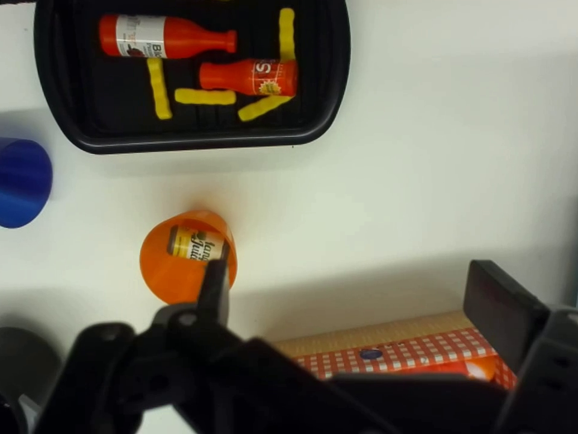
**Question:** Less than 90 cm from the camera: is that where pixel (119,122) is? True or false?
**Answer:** True

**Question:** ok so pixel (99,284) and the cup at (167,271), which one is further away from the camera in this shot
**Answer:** Pixel (99,284)

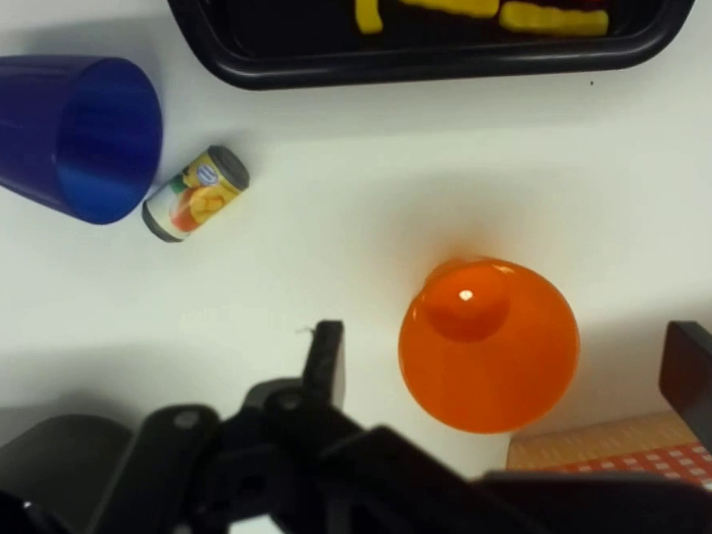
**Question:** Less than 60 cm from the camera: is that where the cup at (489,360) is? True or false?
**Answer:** True

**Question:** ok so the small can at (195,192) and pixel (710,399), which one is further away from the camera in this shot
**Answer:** The small can at (195,192)

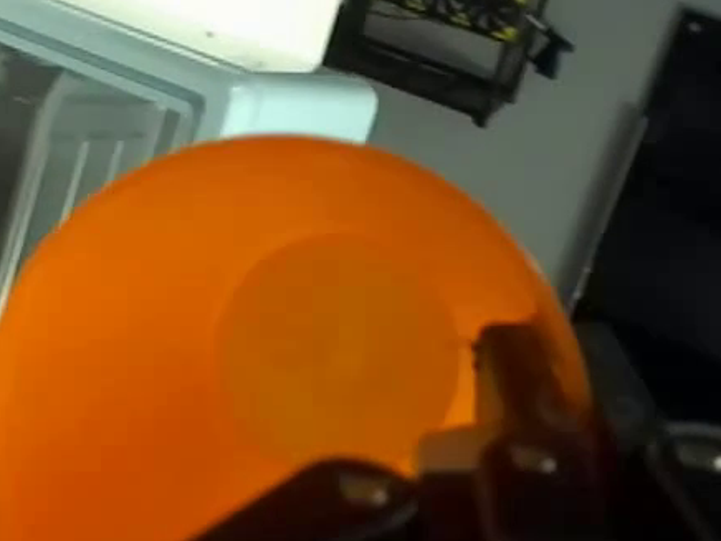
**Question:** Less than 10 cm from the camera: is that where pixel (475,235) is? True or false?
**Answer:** False

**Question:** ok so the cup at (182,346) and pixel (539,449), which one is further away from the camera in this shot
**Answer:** The cup at (182,346)

